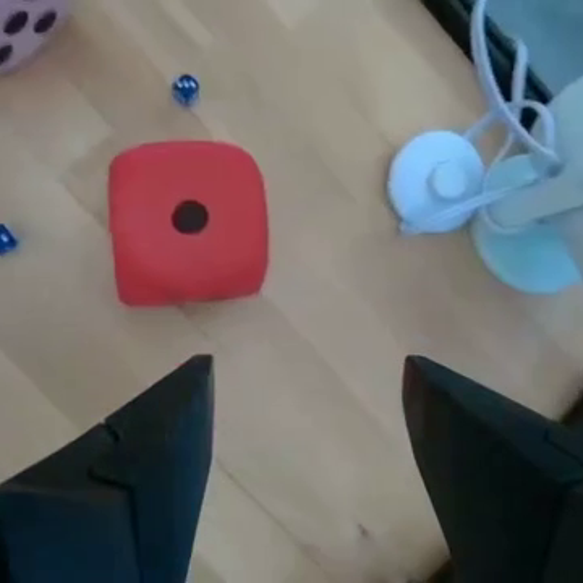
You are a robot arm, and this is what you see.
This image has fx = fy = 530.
does the gripper need to shift left to line up with the red die at [187, 219]
yes

Project the fingertip-to-red die at [187, 219] vector onto the approach axis: how long is it, in inches?
6.2in

